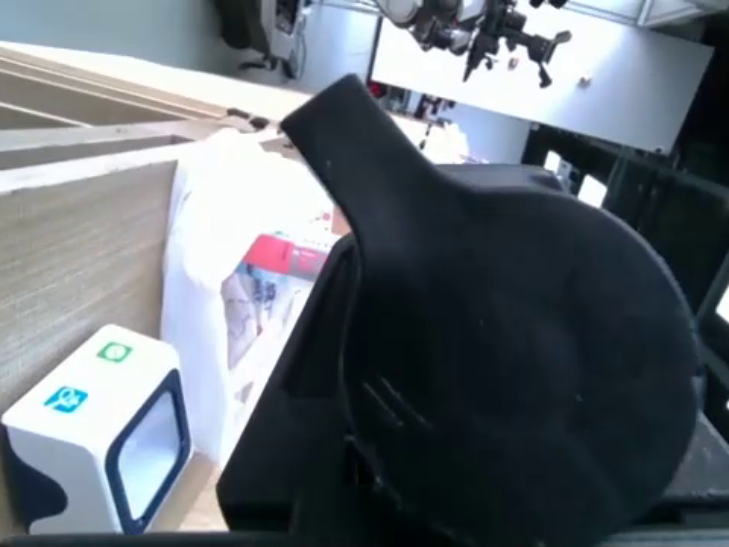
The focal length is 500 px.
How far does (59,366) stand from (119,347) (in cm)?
3.8

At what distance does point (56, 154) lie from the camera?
42.7 centimetres

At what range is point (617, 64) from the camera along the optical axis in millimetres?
4810

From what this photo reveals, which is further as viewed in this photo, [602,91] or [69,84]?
[602,91]

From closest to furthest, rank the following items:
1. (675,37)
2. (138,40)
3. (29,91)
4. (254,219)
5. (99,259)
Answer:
1. (99,259)
2. (254,219)
3. (29,91)
4. (138,40)
5. (675,37)

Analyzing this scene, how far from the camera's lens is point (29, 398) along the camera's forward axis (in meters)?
0.30

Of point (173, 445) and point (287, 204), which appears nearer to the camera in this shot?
point (173, 445)

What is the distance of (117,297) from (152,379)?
0.08m

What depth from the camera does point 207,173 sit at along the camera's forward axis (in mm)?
431

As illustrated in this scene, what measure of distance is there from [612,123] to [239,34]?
426.1cm

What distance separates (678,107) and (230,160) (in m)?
5.86

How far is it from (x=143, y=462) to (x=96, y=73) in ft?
2.80

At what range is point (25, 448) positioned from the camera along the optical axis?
11.55 inches

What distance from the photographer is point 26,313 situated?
0.29 m

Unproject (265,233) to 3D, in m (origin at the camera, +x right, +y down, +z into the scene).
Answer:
(-0.083, -0.034, 0.429)

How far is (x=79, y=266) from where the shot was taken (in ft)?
1.08

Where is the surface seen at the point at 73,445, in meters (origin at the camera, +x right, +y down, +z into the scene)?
(-0.162, 0.096, 0.289)

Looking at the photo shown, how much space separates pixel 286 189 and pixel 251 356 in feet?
0.72

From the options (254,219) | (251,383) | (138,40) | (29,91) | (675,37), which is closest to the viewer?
(254,219)

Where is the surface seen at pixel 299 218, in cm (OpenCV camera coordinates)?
(-5.9, -5.2, 46.9)

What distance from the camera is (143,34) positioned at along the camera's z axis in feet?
5.33

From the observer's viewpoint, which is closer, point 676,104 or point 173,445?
point 173,445

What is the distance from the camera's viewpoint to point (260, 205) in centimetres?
43.9
